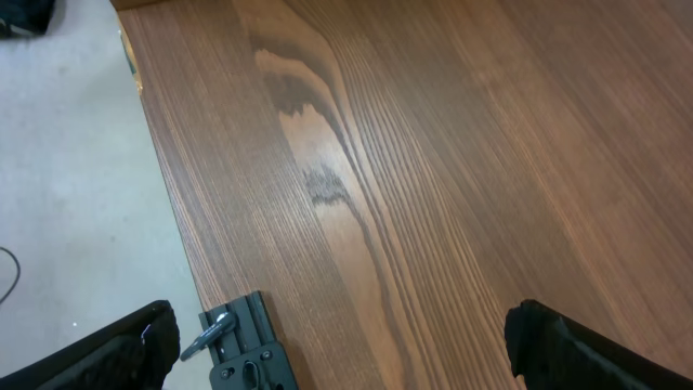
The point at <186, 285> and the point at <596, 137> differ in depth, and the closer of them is the point at <186, 285>.
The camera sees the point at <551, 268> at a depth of 0.407 metres.
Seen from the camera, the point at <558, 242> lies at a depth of 0.418 metres.
